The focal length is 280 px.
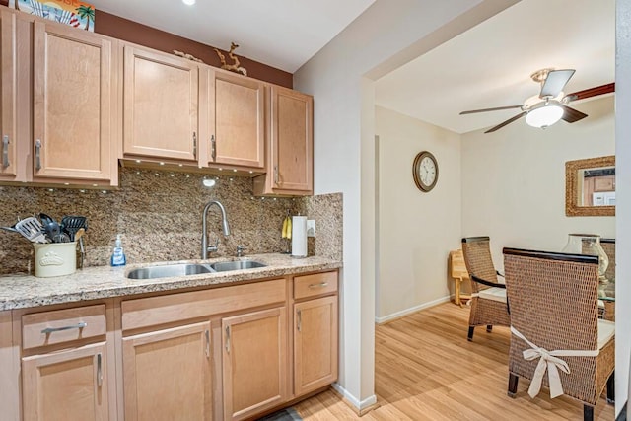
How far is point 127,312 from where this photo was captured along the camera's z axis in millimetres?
1321

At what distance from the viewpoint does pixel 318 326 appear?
1.92 meters

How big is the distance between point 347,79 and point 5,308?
210cm

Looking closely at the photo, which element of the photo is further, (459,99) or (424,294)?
(424,294)

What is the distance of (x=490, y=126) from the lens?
4.04 metres

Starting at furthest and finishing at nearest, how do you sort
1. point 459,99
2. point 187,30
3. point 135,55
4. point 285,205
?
1. point 459,99
2. point 285,205
3. point 187,30
4. point 135,55

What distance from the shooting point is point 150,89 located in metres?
1.66

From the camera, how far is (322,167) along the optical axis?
219cm

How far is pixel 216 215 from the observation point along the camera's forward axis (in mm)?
2191

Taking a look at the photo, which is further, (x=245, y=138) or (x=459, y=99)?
(x=459, y=99)

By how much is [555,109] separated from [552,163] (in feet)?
4.74

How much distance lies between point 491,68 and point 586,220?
2.12 m

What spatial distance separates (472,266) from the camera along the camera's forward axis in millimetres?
2932

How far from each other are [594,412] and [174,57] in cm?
340

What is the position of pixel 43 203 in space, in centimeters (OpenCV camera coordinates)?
(-158, -4, 163)

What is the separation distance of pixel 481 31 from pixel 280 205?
1.96 m

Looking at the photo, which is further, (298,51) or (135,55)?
(298,51)

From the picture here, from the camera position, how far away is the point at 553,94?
2.23 meters

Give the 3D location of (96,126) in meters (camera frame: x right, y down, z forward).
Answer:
(-1.19, -0.46, 1.53)

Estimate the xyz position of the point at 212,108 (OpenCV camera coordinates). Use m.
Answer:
(-0.68, -0.67, 1.85)

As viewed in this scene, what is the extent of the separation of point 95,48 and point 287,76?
4.69 feet

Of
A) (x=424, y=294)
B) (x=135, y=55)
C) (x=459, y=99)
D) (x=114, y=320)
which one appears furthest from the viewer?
(x=424, y=294)

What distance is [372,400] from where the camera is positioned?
1.88 metres
